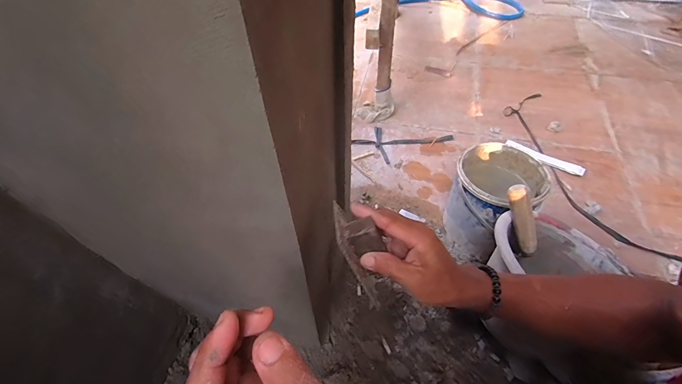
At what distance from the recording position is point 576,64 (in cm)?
117.7

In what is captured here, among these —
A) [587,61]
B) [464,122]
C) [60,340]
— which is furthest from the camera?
[587,61]

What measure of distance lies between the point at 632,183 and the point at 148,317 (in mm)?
1134

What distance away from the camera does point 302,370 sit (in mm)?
174

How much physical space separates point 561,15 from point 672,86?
483 millimetres

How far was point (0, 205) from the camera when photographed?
0.295m

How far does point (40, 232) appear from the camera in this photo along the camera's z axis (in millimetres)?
333

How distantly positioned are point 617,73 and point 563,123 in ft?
1.157

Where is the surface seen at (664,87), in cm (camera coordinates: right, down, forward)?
(103.7, -33.4, 107.8)

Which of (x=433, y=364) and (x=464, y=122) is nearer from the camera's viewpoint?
(x=433, y=364)

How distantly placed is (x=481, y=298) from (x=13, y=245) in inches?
17.89

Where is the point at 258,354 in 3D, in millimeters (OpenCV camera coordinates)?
(-43, 84, 175)

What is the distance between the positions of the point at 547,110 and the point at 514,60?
265mm

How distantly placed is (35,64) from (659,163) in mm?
1267

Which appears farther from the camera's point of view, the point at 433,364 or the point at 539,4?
the point at 539,4

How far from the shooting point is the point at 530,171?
2.457 feet

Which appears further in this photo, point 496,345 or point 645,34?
point 645,34

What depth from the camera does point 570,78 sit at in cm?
114.1

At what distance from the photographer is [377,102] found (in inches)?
41.88

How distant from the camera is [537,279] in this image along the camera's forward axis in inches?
14.56

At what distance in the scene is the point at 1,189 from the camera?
294 millimetres

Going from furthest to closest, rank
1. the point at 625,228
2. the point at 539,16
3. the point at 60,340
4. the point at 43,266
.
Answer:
the point at 539,16 > the point at 625,228 > the point at 60,340 > the point at 43,266

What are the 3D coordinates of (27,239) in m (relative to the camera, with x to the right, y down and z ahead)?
(-0.299, 0.045, 0.321)
